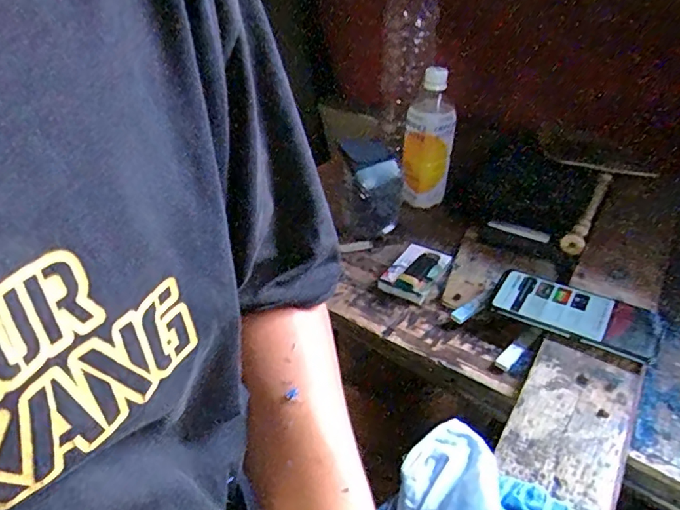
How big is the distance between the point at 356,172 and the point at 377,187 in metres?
0.040

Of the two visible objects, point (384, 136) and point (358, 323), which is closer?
point (358, 323)

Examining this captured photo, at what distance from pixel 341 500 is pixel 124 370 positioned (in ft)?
0.454

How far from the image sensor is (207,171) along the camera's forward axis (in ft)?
0.690

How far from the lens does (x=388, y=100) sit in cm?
78.6

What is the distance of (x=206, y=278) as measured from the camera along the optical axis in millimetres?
221

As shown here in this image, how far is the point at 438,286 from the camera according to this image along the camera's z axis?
0.631 meters

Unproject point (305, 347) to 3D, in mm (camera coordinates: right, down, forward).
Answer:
(-21, 57, 309)

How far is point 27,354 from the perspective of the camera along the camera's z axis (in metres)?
0.147

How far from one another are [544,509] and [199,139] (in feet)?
1.139

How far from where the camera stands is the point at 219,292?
0.231 metres

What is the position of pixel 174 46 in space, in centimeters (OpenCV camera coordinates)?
(-6.1, -7.7, 18.3)

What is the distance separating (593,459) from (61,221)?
436 mm

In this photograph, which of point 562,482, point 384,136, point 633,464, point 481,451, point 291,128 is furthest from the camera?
point 384,136

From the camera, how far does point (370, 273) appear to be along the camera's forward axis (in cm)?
67.3

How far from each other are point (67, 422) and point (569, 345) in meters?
0.479

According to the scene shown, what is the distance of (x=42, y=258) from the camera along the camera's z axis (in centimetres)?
14.7

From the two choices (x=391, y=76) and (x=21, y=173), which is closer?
(x=21, y=173)

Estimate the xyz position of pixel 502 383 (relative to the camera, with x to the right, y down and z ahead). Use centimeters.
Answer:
(16.5, 13.1, 50.7)

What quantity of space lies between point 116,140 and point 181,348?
92 mm

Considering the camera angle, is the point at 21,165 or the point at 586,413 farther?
the point at 586,413

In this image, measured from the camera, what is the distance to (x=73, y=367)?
16.4cm

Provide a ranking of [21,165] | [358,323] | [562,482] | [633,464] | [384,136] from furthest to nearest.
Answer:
[384,136], [358,323], [633,464], [562,482], [21,165]
